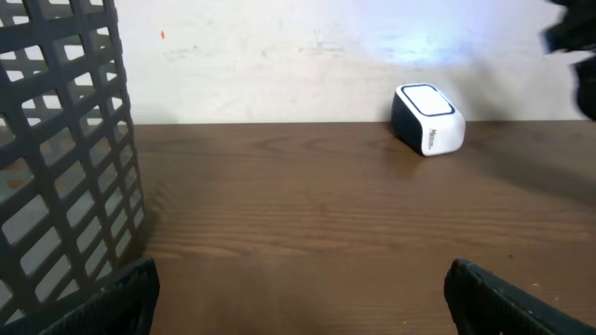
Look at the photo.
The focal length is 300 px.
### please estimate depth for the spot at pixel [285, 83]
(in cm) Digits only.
58.8

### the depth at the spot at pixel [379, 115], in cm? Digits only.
63.8

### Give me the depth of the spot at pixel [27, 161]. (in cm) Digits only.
15.8

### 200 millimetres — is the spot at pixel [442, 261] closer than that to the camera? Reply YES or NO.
NO

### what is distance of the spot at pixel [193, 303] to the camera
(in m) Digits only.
0.275

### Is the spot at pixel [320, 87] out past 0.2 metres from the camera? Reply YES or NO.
YES

